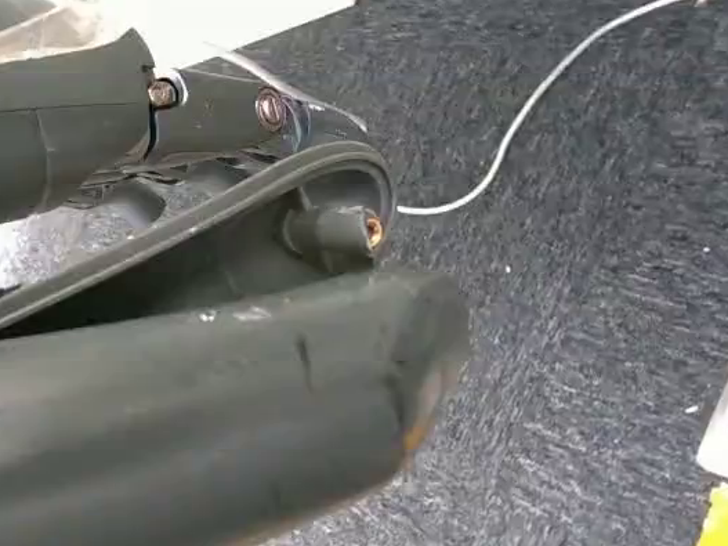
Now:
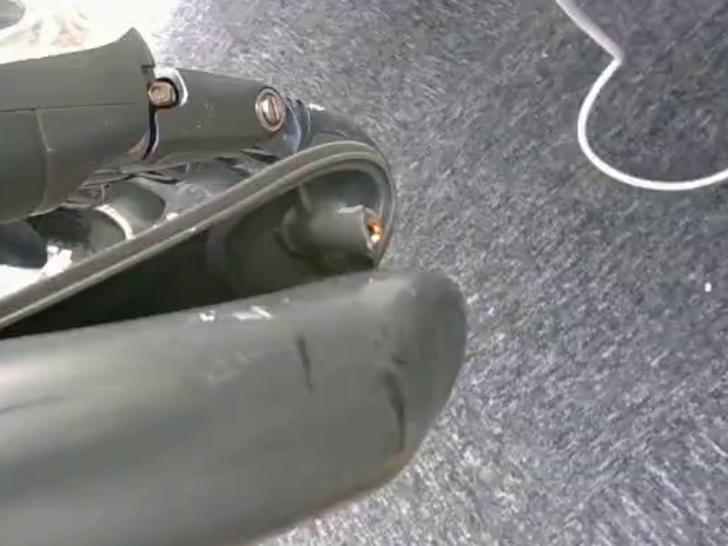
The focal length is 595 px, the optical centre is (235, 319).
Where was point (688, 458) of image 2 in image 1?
[551, 404]
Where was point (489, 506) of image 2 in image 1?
[424, 516]
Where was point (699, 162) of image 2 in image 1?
[463, 183]
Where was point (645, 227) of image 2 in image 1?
[447, 241]
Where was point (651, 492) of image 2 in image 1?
[538, 445]
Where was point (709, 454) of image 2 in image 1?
[563, 394]
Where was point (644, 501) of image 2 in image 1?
[536, 454]
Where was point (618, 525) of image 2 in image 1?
[526, 485]
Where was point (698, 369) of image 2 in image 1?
[528, 333]
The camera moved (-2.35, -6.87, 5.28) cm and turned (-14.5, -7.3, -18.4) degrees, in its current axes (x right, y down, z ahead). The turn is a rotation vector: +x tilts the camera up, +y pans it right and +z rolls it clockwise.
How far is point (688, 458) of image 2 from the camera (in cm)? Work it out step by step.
Match in image 1: (551, 404)
Lens distortion: too large to triangulate
Estimated depth ~ 49.0 cm
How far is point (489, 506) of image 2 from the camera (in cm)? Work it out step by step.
Match in image 1: (424, 516)
Lens distortion: small
Corrected for the turn = (424, 516) rotated by (14.5, 7.3, 18.4) degrees = (447, 425)
Parallax in y = 425 - 506 = -81 px
Pixels from centre = 425 - 319 = 106 px
Depth = (focal length * move down - pixels from centre * move ahead) / parallax = (595 * (-6.87) - 106 * 5.28) / (-81) = (-4087.65 - 559.68) / (-81) = -4647.33 / (-81) = 57.4 cm
